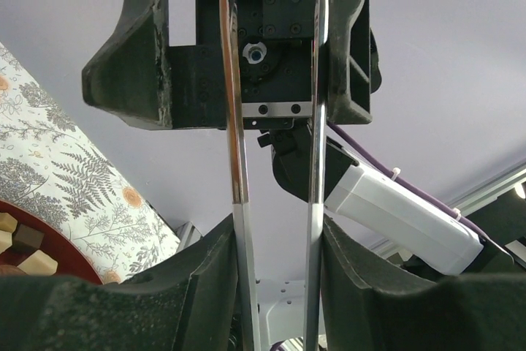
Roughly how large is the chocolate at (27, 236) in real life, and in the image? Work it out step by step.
Real size ≈ 2.4 cm
Opposite edges: (22, 252), (31, 228)
Size in pixels = √((31 - 22)² + (252 - 228)²) = 26 px
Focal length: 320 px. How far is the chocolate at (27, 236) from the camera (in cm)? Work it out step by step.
Depth = focal length × real size / size in pixels = 320 × 2.4 / 26 = 29.5 cm
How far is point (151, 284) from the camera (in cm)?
6.7
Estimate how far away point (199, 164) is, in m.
0.634
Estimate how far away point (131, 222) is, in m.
0.503
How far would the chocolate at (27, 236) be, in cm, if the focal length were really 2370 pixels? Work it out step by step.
Depth = focal length × real size / size in pixels = 2370 × 2.4 / 26 = 218.8 cm
